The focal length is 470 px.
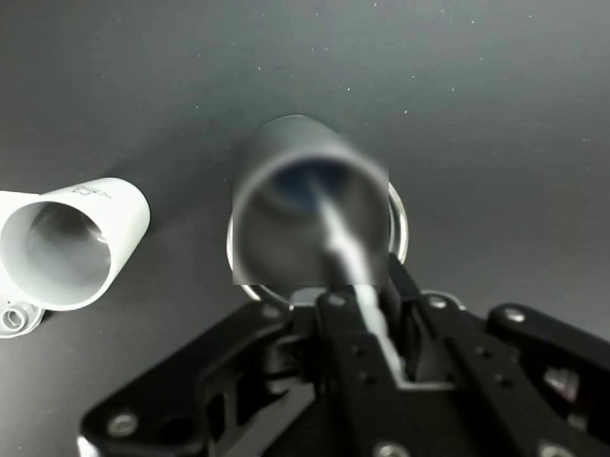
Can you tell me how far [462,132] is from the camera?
440 millimetres

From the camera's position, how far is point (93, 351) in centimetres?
47.8

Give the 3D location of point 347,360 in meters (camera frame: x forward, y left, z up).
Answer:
(0.095, -0.009, -0.027)

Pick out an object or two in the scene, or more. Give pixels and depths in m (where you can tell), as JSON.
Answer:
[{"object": "silver bottle", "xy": [399, 219]}, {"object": "brush", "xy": [354, 261], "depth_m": 0.166}]

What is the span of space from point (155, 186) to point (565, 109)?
384 millimetres

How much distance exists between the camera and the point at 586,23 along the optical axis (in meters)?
0.421

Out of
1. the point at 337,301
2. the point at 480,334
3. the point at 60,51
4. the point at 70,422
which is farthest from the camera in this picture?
the point at 70,422

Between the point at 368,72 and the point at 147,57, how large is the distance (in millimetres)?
195

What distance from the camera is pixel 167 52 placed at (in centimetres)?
40.1

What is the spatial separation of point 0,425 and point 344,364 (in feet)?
1.842

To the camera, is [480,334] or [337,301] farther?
[337,301]

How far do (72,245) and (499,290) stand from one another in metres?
0.416

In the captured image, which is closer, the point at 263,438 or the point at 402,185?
the point at 402,185

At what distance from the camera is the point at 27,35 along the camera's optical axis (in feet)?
1.274

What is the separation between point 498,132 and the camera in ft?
1.452

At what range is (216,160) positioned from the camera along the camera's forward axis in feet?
1.414

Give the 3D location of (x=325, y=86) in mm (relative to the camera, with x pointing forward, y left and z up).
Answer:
(419, -18, 127)

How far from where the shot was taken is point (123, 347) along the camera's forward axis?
47.9 centimetres
